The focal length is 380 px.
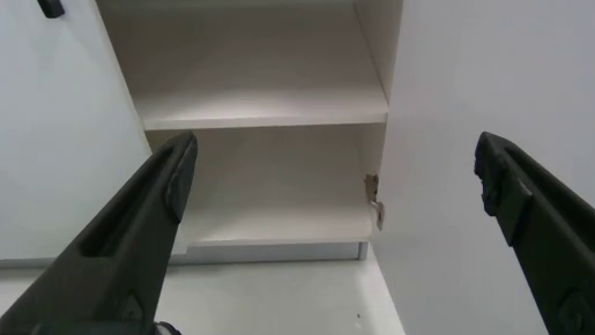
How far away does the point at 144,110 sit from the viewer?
574 millimetres

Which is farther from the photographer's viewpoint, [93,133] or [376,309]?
[376,309]

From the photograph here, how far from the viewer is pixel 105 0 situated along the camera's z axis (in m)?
0.87

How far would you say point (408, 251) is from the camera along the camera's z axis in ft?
1.78

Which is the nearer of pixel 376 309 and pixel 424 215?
pixel 424 215

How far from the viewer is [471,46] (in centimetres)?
31.6

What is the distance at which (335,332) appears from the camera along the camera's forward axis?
0.72 metres

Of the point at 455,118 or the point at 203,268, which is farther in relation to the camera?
the point at 203,268

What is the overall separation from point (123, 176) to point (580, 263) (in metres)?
0.64

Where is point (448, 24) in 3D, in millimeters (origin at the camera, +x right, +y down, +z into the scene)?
(144, -136, 347)

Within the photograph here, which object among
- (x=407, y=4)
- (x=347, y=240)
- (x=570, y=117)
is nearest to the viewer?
(x=570, y=117)

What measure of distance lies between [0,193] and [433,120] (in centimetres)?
70.3

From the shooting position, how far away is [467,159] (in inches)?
13.71

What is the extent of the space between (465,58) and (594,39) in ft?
0.44

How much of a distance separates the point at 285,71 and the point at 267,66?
0.04 metres

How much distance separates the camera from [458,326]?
16.40 inches

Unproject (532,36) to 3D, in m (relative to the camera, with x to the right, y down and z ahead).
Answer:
(0.159, -0.089, 0.245)

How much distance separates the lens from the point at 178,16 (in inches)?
32.62

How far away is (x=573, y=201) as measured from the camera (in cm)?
8.6

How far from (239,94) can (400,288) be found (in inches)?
15.81

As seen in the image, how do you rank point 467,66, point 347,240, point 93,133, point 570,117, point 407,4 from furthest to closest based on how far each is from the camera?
point 347,240, point 93,133, point 407,4, point 467,66, point 570,117

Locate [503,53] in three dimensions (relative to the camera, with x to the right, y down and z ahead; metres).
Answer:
(0.156, -0.087, 0.276)

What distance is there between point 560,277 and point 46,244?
0.88 meters
